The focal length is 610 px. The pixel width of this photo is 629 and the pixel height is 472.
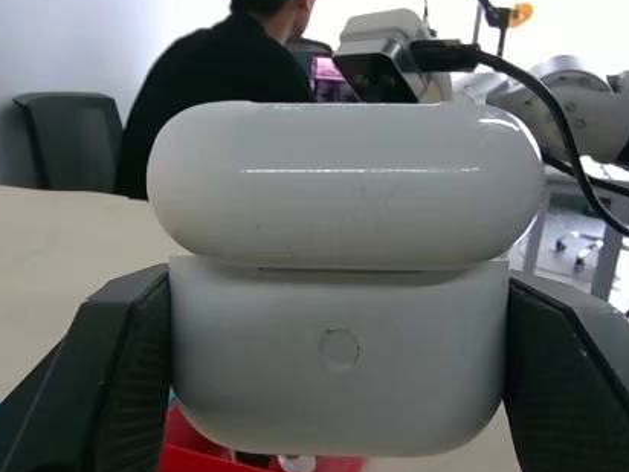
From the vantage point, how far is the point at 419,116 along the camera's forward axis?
0.282ft

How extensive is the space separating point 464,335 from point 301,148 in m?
0.034

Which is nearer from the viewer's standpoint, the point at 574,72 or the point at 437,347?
the point at 437,347

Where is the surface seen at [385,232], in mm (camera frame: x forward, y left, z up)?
(80, -9, 0)

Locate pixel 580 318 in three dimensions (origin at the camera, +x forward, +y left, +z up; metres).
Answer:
(0.077, -0.034, -0.010)

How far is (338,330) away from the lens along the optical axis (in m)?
0.085

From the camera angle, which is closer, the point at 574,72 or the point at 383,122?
the point at 383,122

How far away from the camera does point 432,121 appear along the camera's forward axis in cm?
8.6

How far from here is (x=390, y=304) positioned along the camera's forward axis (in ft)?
0.276

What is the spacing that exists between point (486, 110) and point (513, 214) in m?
0.017

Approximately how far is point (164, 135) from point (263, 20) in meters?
1.015

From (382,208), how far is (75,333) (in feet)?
0.137

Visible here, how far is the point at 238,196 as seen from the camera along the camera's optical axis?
0.080m

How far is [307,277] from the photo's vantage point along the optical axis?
0.280 feet

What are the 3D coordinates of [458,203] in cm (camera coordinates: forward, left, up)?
(8.0, -1.9, 0.4)

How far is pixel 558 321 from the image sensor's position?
0.079 m

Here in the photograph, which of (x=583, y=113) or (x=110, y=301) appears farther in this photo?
(x=583, y=113)

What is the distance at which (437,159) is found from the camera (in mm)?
81

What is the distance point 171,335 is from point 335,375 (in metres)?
0.025

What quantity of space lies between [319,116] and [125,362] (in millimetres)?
43

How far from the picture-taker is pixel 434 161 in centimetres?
8.1
